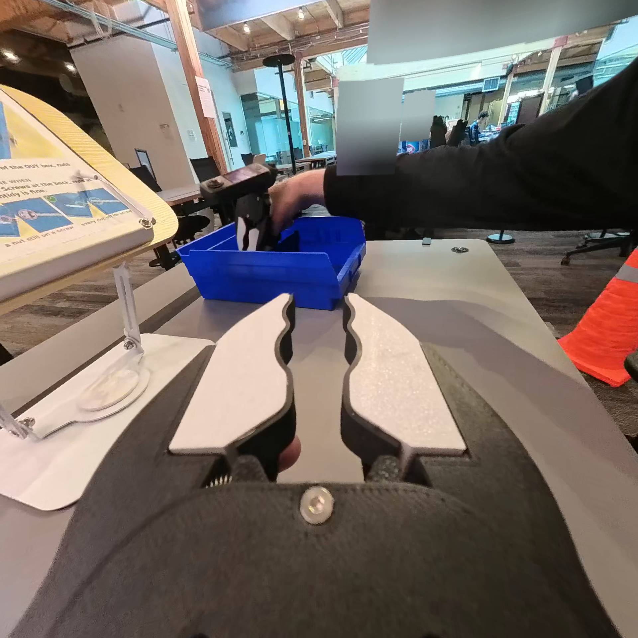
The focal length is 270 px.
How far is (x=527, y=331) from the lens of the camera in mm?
348

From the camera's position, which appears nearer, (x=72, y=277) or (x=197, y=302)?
(x=72, y=277)

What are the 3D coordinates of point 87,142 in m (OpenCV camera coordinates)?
(-0.284, -0.217, 0.329)

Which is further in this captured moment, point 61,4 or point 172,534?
point 61,4

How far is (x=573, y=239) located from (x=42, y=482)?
3631 mm

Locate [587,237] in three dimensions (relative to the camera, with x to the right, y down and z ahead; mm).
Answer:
(2357, -719, 2349)

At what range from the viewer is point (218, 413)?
70 mm

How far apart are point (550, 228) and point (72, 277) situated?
1.933ft

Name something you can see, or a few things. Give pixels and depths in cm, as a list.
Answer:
- orange cone (607, 328): 115.4 cm
- grey tabletop (449, 310): 40.5 cm
- instruction board (69, 193): 27.5 cm
- whole bin (276, 272): 42.1 cm

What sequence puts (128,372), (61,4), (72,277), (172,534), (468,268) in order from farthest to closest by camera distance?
(61,4), (468,268), (128,372), (72,277), (172,534)

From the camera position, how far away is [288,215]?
48.2 centimetres

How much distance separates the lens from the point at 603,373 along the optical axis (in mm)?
1180

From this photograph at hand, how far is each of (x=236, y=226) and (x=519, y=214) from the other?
469 mm

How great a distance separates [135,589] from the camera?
40 millimetres

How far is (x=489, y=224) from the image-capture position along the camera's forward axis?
429 millimetres

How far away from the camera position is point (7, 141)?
0.862ft

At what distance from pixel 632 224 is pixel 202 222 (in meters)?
3.158

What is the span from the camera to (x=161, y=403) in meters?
0.072
